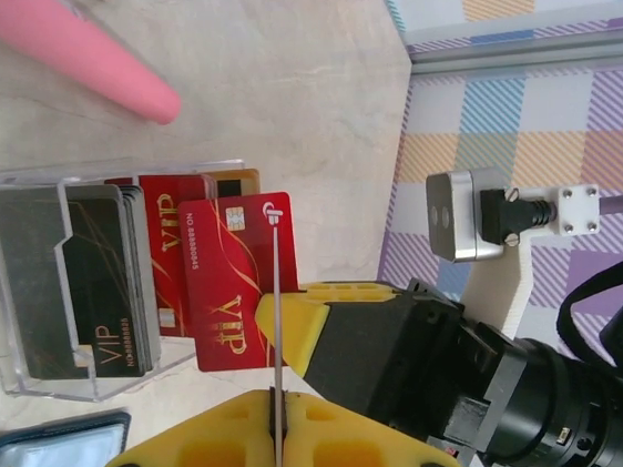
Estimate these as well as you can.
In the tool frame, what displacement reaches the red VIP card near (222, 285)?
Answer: 0.027 meters to the left / 0.036 meters down / 0.116 meters forward
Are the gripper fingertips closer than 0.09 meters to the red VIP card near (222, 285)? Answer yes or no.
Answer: No
